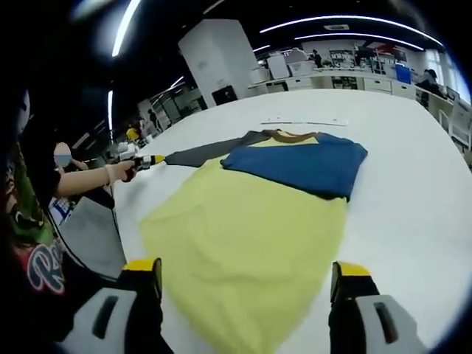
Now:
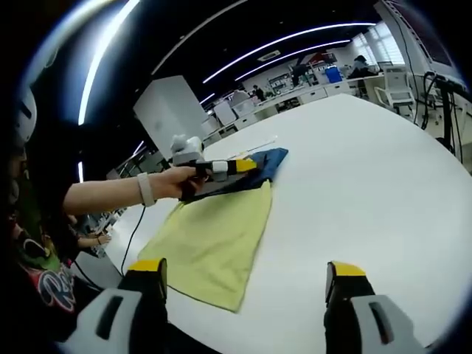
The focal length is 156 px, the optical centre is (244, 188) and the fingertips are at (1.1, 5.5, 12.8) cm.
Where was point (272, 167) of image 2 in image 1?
[351, 176]
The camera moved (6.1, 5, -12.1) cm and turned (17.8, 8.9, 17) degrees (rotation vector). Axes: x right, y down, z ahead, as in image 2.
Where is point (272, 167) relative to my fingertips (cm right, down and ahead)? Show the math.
Same point in image 1: (351, 176)
Lens distortion: too large to triangulate
Estimated depth ≈ 33.3 cm
Right of the camera ≈ 6.2 cm
Down from the camera ≈ -4.6 cm
Offset = (right, down, depth) - fingertips = (6.2, -4.6, 33.3) - (1.1, 5.5, 12.8) = (5.1, -10.1, 20.5) cm
If I closed now, would that point be between the fingertips? no
